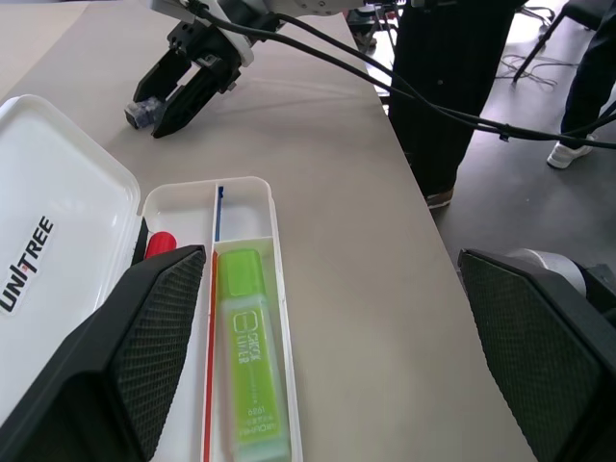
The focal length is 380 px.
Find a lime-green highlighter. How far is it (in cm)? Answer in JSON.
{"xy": [255, 404], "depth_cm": 16.8}
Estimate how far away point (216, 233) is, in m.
0.241
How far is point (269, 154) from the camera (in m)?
0.313
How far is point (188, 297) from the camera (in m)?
0.089
